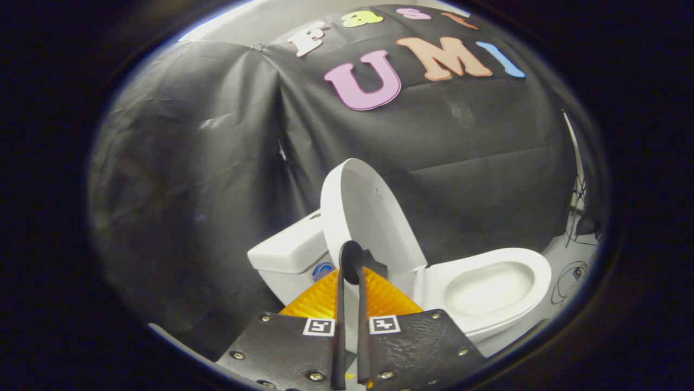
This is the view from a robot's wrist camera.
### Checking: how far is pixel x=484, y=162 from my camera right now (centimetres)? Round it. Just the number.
52

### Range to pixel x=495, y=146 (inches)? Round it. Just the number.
19

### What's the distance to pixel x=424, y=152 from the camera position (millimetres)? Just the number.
614

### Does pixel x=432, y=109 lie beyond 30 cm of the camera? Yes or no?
yes

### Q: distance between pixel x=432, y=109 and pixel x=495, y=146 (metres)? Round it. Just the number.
0.30

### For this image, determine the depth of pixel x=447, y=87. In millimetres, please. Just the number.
477

